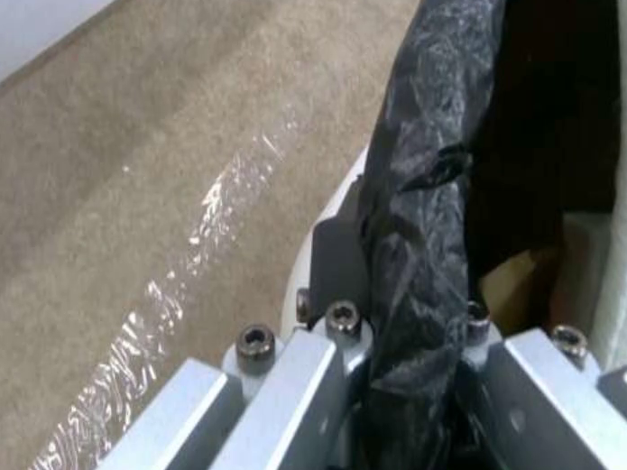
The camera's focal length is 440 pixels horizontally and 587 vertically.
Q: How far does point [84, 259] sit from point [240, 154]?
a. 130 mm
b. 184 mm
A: b
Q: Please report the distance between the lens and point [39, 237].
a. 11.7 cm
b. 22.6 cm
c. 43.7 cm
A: c
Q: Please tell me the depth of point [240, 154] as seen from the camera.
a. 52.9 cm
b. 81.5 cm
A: a
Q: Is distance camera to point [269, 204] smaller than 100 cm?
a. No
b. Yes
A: b
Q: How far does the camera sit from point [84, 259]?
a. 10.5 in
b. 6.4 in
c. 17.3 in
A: c
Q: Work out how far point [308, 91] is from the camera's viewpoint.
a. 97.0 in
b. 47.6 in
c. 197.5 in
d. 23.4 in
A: d
